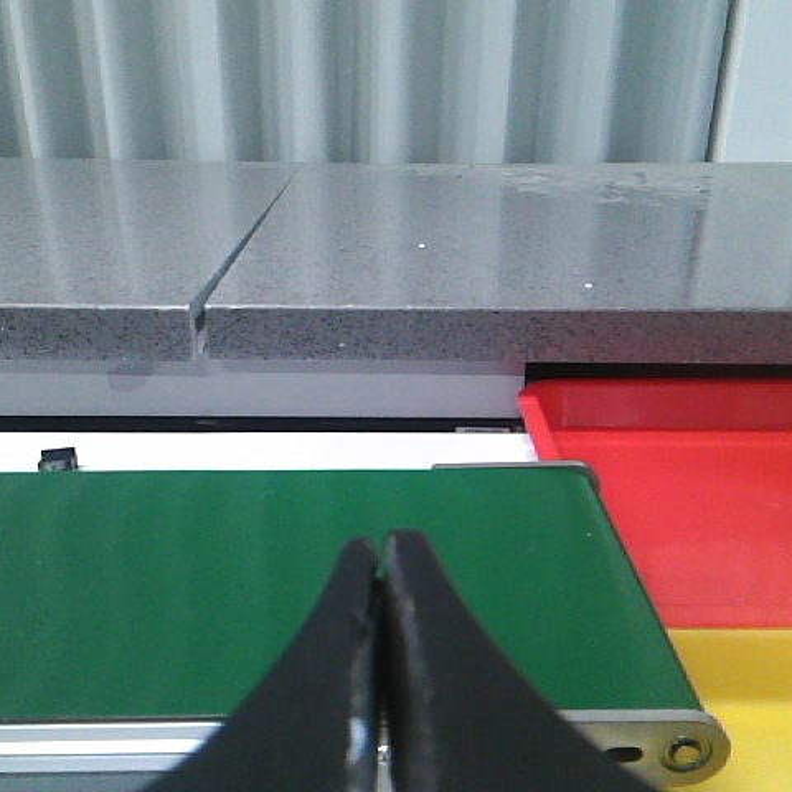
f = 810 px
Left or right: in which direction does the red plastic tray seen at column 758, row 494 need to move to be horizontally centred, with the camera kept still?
left
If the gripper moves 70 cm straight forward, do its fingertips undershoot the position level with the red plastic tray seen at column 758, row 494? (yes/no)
no
